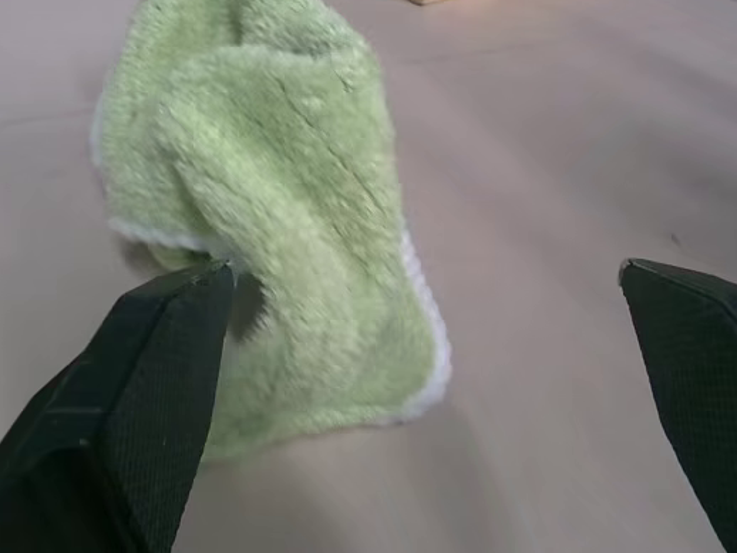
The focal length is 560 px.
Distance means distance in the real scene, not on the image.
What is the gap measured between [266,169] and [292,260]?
0.022 metres

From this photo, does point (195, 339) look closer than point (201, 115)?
Yes

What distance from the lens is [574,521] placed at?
0.158 metres

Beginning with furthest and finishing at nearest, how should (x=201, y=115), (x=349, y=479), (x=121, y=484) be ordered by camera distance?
(x=349, y=479), (x=201, y=115), (x=121, y=484)

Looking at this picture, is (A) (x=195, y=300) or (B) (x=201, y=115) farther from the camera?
(B) (x=201, y=115)

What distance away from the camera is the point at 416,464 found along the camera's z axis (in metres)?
0.166

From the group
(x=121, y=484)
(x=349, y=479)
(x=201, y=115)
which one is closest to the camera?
(x=121, y=484)

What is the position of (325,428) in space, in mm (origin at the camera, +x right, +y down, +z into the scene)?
(-13, 45, 168)

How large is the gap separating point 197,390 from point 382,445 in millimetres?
96

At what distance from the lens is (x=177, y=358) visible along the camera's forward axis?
7.6 cm

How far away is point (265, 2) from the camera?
0.506ft

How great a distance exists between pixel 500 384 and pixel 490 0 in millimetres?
411

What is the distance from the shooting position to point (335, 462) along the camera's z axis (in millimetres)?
162

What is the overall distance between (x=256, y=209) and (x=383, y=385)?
0.240 ft

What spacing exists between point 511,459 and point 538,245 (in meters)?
0.108

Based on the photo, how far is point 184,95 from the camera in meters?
0.123

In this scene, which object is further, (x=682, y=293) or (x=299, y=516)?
(x=299, y=516)

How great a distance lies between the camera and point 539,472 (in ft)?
0.552

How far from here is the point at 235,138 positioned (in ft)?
0.410

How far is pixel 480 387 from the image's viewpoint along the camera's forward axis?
0.617 ft

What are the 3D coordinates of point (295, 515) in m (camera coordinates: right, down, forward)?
(-0.019, 0.063, 0.149)

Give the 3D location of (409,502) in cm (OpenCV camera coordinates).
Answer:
(1.1, 6.3, 15.7)

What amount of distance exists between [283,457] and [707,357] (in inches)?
4.63
